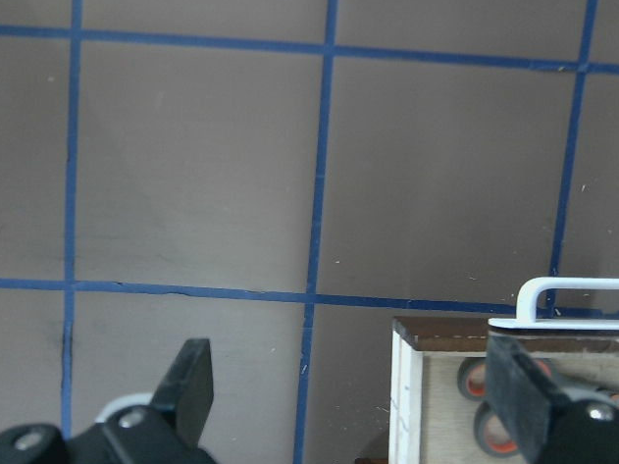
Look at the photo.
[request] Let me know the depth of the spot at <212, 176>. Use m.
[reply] Approximately 0.446 m.
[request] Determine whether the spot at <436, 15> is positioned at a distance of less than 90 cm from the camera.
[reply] Yes
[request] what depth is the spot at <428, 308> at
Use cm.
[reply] The depth is 45.8 cm.
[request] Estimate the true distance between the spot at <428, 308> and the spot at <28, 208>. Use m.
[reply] Estimated: 0.405 m.
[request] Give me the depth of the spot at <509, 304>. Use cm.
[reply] Close to 45.7 cm.
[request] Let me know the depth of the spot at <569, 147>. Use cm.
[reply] Estimated at 44.0 cm.
